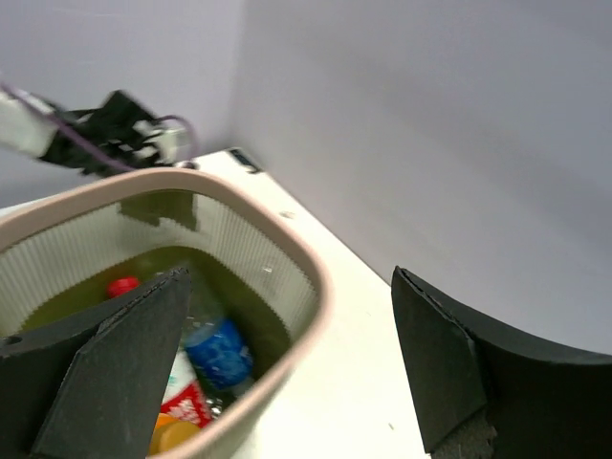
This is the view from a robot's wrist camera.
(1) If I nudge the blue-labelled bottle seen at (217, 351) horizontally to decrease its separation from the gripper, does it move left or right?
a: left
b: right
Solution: b
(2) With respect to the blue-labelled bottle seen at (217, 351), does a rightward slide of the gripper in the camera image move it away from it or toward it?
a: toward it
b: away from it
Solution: b
